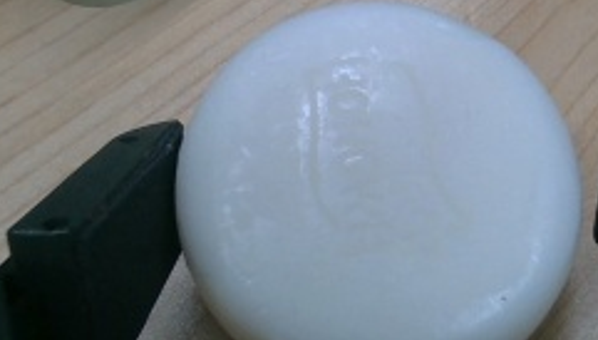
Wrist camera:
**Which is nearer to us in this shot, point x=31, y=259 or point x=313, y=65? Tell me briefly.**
Point x=31, y=259, it seems.

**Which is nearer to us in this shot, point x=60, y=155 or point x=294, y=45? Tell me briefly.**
Point x=294, y=45, it seems.

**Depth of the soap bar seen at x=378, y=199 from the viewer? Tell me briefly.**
0.079 m or so.

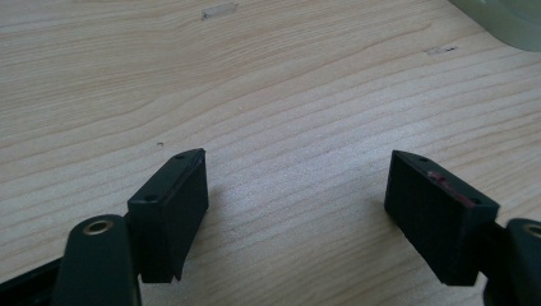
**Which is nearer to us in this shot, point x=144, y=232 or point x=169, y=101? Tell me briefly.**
Point x=144, y=232, it seems.

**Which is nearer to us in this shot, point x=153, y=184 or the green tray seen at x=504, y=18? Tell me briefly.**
Point x=153, y=184, it seems.

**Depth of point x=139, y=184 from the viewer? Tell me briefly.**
0.109 m or so.

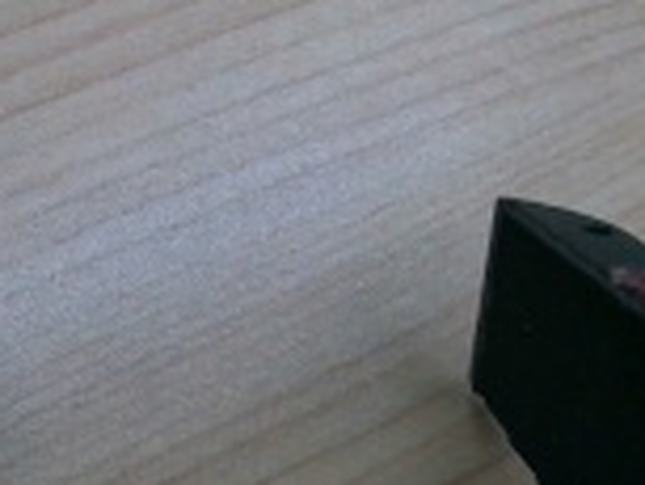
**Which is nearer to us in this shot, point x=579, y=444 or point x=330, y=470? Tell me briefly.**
Point x=579, y=444, it seems.

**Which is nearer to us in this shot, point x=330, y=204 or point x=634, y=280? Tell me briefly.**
Point x=634, y=280, it seems.

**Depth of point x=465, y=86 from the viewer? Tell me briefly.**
0.135 m or so.

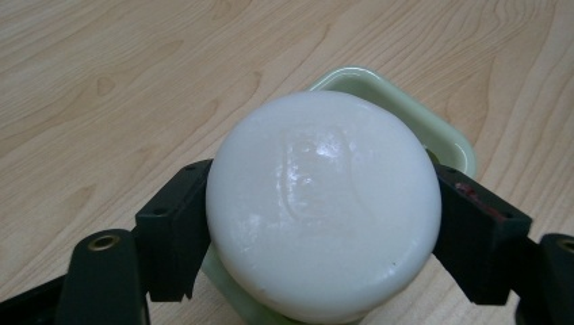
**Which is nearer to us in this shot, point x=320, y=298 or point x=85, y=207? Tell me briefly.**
Point x=320, y=298, it seems.

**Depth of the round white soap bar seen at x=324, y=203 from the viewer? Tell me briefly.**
0.072 m or so.

